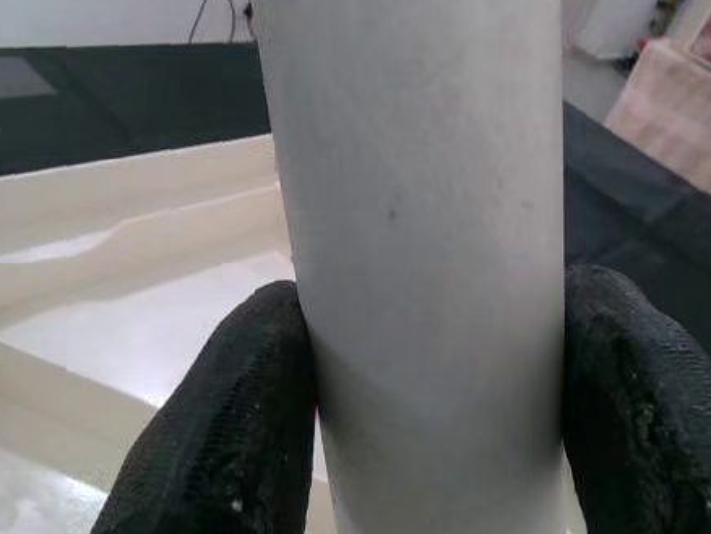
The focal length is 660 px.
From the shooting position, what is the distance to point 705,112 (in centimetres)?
116.5

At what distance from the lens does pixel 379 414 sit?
0.08 metres

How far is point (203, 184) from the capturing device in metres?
0.38

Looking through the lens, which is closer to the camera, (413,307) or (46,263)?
(413,307)

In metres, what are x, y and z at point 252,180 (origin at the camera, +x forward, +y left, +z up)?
(0.397, 0.062, 0.052)

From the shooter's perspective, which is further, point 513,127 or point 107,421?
point 107,421

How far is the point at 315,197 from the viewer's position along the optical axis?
0.246 ft

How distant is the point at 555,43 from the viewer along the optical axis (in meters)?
0.07

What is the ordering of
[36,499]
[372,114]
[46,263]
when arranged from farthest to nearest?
1. [46,263]
2. [36,499]
3. [372,114]

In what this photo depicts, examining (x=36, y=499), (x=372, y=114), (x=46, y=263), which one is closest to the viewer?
(x=372, y=114)

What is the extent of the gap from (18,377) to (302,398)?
19.9 cm

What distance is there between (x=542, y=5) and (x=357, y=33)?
0.02 metres

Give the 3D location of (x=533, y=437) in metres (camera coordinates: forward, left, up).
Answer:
(0.083, -0.022, -0.021)

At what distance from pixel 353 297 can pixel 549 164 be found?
27 mm

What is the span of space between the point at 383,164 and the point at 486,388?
29 mm

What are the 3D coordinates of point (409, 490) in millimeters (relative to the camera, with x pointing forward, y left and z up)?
(85, -7, -28)

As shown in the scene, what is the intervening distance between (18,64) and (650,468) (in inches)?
19.86

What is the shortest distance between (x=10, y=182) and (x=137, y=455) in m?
0.28

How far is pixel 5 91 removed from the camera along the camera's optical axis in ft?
1.41

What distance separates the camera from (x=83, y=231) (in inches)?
13.24

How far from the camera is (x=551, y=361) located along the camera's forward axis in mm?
82

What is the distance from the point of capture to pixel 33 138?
401mm
